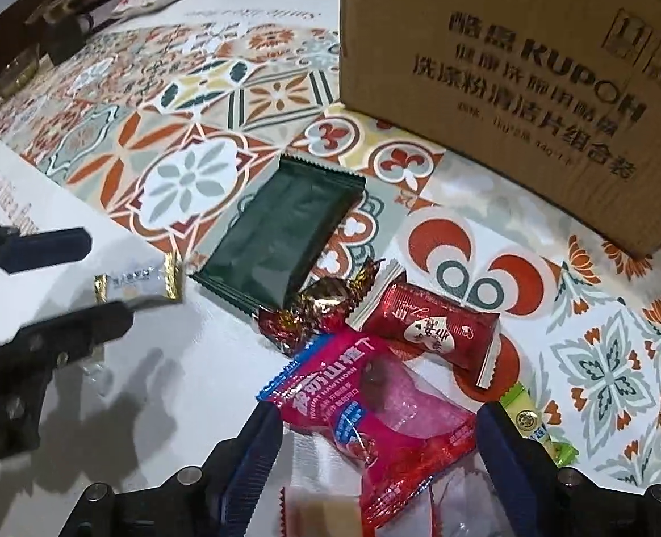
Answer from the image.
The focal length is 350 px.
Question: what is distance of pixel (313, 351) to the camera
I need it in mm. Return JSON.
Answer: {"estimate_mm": 139}

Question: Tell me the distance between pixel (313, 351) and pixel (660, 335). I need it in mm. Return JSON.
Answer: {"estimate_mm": 204}

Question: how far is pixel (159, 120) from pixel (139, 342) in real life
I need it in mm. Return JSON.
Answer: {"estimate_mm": 193}

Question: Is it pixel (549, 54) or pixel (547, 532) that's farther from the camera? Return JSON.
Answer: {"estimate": "pixel (549, 54)"}

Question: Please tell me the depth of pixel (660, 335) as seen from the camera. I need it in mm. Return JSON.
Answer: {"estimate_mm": 138}

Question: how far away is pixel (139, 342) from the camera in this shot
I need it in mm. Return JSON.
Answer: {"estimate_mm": 159}

